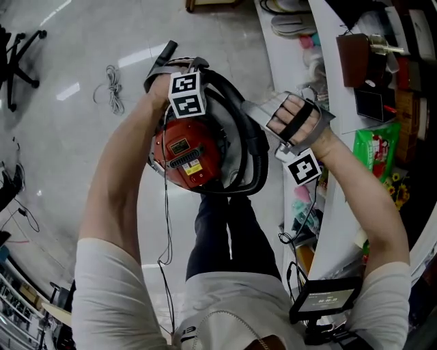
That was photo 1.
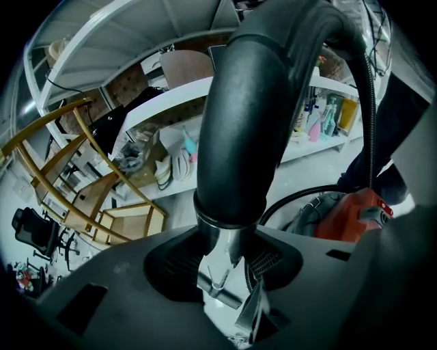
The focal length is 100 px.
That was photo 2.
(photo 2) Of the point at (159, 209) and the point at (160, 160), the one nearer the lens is the point at (159, 209).
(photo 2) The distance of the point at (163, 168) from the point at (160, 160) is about 142 mm.
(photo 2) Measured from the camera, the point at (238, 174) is 46 mm away.
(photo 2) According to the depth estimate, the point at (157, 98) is 266 mm from the camera.
